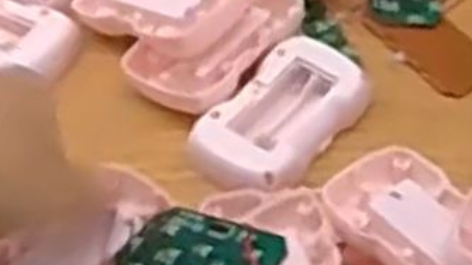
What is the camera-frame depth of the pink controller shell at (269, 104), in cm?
48.7
